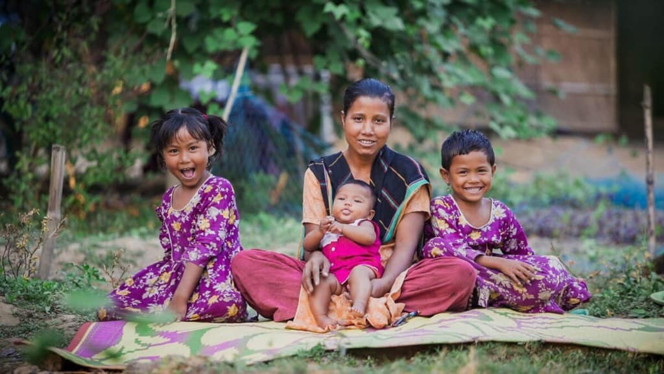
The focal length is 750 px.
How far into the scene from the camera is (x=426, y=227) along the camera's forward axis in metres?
3.75

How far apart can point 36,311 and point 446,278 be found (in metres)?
1.94

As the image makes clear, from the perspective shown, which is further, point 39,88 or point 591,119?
point 591,119

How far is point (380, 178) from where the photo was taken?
3674mm

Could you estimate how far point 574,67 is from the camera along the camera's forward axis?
12219mm

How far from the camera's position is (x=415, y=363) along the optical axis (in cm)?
276

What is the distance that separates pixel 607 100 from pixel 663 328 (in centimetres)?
987

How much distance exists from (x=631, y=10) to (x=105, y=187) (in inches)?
456

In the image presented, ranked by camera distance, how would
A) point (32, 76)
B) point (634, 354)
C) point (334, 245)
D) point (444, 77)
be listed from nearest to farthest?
point (634, 354) → point (334, 245) → point (32, 76) → point (444, 77)

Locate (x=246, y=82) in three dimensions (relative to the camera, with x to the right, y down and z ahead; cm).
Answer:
(-81, -99, 711)

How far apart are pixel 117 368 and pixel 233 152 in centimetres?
475

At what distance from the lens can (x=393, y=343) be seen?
115 inches

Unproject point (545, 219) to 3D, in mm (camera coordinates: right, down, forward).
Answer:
(1953, 299, 6871)

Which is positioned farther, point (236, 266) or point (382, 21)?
point (382, 21)

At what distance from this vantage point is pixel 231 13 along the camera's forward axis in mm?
6191

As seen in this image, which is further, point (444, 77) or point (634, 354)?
point (444, 77)

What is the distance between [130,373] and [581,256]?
3.96m

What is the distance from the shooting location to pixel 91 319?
3629 millimetres

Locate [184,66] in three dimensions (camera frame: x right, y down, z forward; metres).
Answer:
(-1.26, -1.03, 6.41)

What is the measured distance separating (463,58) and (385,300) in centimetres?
450

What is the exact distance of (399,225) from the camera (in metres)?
3.60

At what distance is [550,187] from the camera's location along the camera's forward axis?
8852 mm

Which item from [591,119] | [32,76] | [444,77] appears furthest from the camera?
[591,119]
